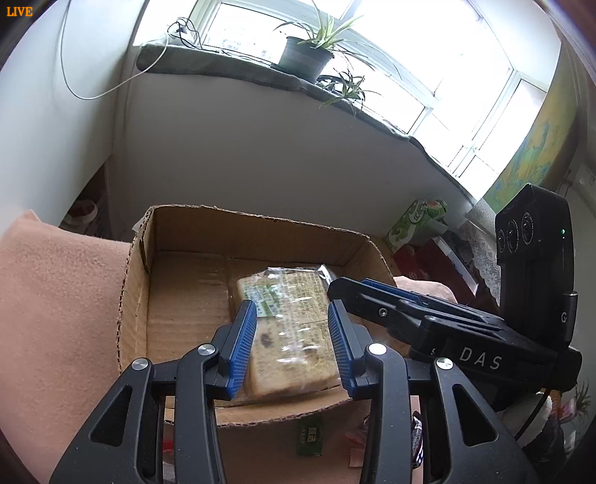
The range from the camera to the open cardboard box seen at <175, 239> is 20.4 centimeters.
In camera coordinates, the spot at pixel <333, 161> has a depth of 66.7 centimeters.
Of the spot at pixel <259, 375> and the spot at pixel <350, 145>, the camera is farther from the spot at pixel <350, 145>.
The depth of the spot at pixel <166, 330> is 16.5 centimeters.
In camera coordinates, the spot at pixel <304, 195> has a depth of 74.0 centimeters.
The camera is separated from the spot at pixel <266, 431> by 14.5 centimeters.
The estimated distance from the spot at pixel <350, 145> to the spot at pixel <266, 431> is 69.8 centimeters.
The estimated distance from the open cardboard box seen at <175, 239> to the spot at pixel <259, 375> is 14.8 centimeters.
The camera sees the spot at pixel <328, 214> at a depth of 83.3 centimeters.
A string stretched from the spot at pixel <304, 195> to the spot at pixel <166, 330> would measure 64.1 centimeters.
